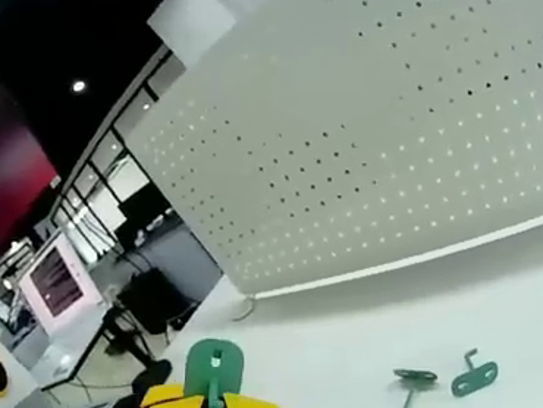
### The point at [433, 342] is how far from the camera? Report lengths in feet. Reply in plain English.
It's 0.9 feet away.

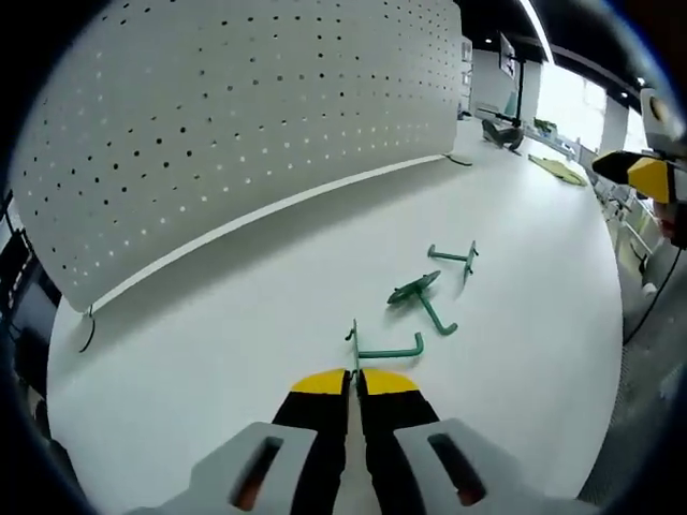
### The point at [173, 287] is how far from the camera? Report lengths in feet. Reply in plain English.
It's 0.6 feet away.

